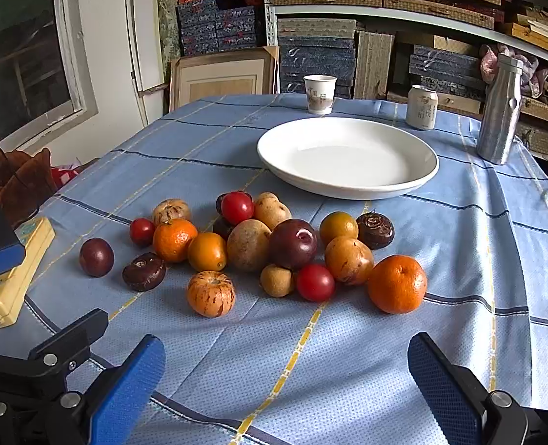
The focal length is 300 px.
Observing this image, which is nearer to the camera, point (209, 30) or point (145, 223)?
point (145, 223)

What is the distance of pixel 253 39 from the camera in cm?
144.0

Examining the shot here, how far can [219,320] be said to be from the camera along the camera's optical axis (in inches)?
8.86

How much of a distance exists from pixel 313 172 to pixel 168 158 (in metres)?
0.263

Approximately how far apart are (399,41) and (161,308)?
1578 millimetres

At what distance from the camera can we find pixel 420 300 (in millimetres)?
204

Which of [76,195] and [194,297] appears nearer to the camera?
[194,297]

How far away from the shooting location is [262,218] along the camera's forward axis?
0.962 ft

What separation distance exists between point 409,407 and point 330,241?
159mm

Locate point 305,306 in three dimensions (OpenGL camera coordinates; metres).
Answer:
(0.025, -0.067, -0.233)

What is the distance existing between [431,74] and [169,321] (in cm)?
147.6

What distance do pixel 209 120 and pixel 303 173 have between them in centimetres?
35.1

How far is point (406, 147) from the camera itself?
1.443ft

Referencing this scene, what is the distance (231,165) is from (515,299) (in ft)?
1.341

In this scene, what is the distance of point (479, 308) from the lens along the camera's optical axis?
0.203 m

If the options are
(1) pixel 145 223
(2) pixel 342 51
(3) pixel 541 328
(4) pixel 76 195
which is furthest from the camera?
(2) pixel 342 51

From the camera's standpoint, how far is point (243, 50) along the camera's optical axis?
1423mm

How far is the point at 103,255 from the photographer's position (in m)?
0.271

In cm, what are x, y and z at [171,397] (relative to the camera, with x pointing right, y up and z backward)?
(-6.8, -11.0, -16.1)

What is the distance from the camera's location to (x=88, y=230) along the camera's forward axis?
35.2 centimetres

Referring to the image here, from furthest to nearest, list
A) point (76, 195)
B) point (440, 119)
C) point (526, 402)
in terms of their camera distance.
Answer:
point (440, 119), point (76, 195), point (526, 402)

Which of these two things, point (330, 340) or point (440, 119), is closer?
point (330, 340)

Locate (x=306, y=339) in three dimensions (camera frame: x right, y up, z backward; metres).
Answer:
(0.023, -0.083, -0.201)
